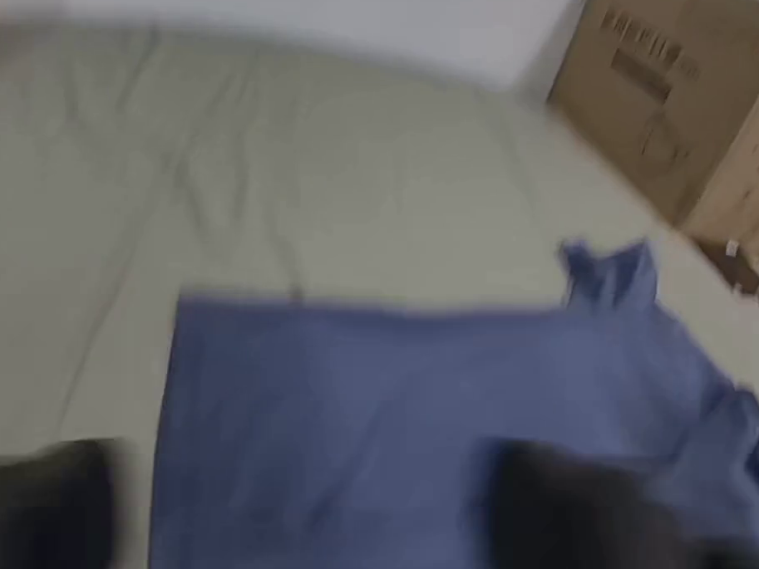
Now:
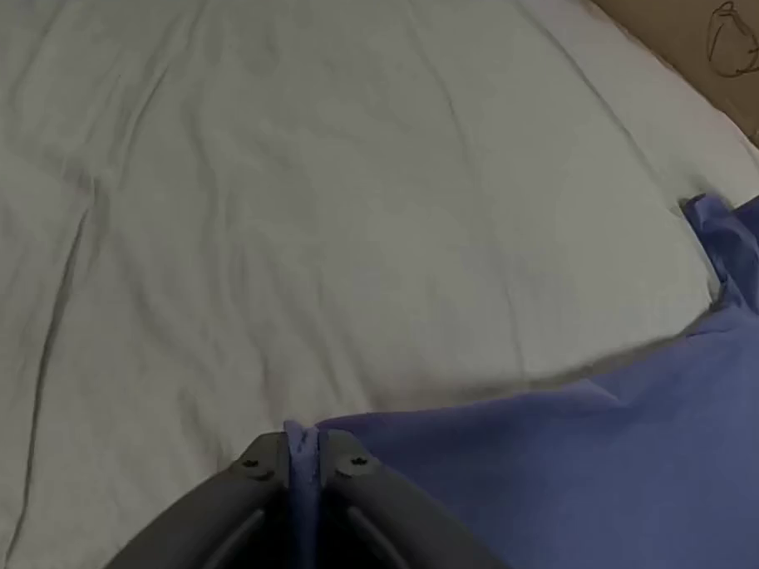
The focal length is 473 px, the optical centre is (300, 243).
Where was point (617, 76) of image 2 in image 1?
[548, 162]
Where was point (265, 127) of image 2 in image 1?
[281, 152]
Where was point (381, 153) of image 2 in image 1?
[348, 177]
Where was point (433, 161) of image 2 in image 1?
[379, 187]
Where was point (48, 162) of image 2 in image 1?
[148, 145]
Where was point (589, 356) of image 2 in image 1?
[449, 295]
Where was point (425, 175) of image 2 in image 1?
[371, 193]
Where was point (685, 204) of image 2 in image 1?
[564, 243]
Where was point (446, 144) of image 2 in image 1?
[391, 180]
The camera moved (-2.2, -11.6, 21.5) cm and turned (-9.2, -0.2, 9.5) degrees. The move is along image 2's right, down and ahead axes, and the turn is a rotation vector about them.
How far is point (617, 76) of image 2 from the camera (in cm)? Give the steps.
Same point in image 1: (548, 162)
Lens distortion: too large to triangulate
Depth ≈ 54.6 cm
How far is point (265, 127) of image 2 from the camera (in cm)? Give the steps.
Same point in image 1: (281, 152)
Lens distortion: small
Corrected for the turn = (281, 152) rotated by (9.2, 0.2, -9.5) degrees = (260, 75)
Parallax in y = 75 - 127 = -52 px
Pixels from centre = 75 - 243 = -168 px
Depth = (focal length · move down - pixels from centre · move ahead) / parallax = (473 · (-11.6) - (-168) · 21.5) / (-52) = (-5486.8 - (-3612)) / (-52) = -1874.8 / (-52) = 36.1 cm
